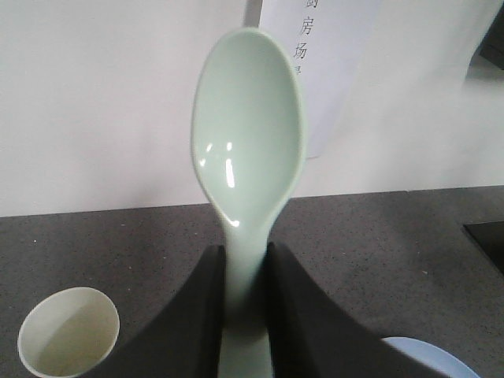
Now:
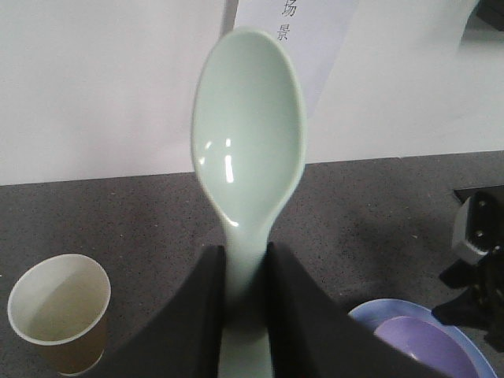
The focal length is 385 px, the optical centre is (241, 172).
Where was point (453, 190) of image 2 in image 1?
[463, 225]
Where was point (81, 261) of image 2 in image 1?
[90, 293]
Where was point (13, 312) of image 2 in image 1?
[23, 345]
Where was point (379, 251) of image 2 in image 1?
[389, 287]
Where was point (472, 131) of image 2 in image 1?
[479, 166]
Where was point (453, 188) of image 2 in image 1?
[462, 223]
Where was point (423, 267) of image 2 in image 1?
[434, 304]
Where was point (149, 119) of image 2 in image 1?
[160, 152]
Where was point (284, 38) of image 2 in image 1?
hidden
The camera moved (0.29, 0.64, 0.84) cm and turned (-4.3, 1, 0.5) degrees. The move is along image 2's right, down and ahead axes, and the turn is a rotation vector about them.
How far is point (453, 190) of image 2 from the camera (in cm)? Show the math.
Same point in image 1: (463, 225)
Lens distortion: small
Without the rotation = (463, 225) rotated by (4.3, -1, -0.5) degrees = (453, 194)
Disparity in y = 194 − 190 = 4 px, too small to triangulate
Estimated depth ≈ 75.9 cm
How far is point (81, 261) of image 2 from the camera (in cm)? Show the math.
Same point in image 1: (90, 293)
Lens distortion: small
Without the rotation = (90, 293) rotated by (4.3, -1, -0.5) degrees = (86, 264)
Disparity in x = 86 − 81 = 5 px, too small to triangulate
Estimated depth ≈ 39.6 cm
